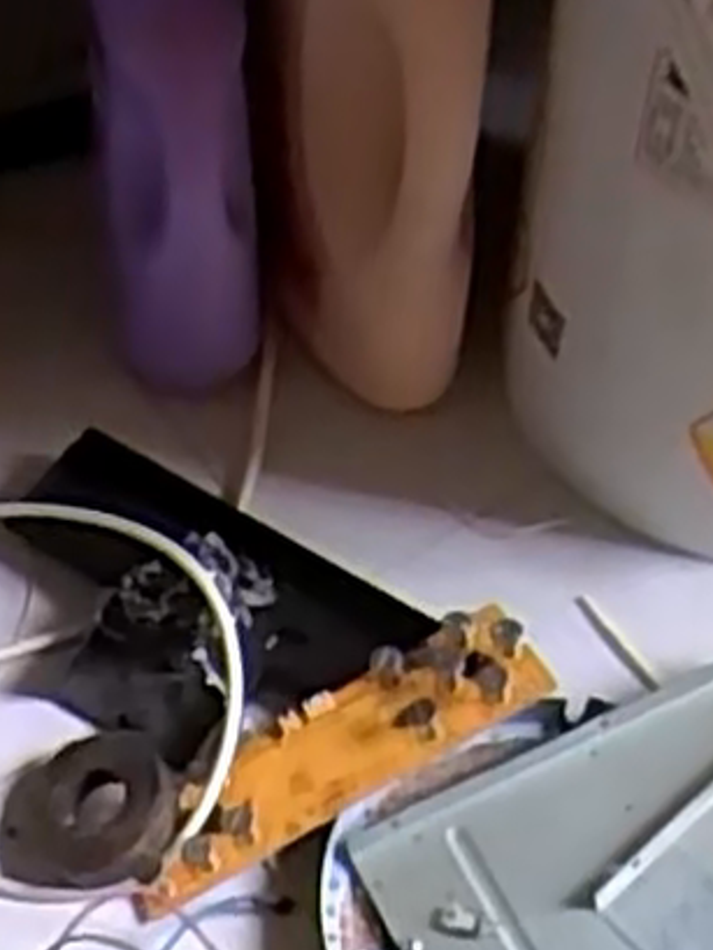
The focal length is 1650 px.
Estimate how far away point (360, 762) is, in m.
0.727
